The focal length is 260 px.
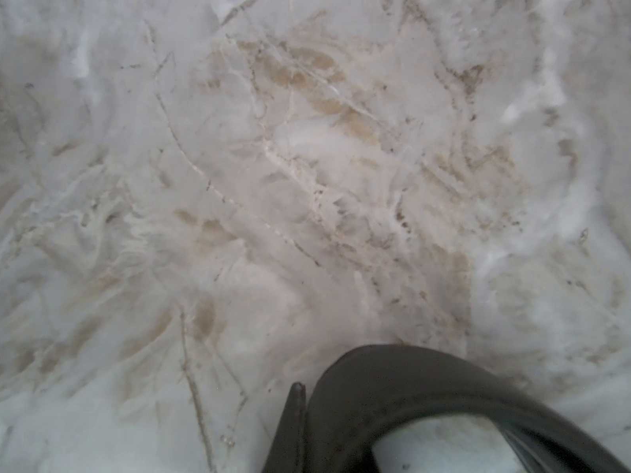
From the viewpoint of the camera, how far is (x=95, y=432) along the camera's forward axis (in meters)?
0.093

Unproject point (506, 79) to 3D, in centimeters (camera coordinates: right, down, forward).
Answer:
(7.3, -5.6, 10.6)

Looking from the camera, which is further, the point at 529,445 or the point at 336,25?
the point at 336,25

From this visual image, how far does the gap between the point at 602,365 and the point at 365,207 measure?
9.3 centimetres

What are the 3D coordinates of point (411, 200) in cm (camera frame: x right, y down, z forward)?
(3.6, -1.2, 10.1)

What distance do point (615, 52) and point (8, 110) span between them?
0.806ft

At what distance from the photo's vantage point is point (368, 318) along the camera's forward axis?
95mm

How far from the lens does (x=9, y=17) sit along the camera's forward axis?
0.120 metres

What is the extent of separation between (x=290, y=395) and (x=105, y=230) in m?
0.093

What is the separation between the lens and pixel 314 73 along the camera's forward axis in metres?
0.110

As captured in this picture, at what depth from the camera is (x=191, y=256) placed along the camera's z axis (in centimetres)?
10.1

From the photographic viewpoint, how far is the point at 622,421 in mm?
87

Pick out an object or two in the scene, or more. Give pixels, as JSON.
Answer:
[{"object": "curved belt", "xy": [405, 381]}]

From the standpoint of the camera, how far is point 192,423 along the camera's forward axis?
9.2cm

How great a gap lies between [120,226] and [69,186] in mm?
28

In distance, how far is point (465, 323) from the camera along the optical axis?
94mm
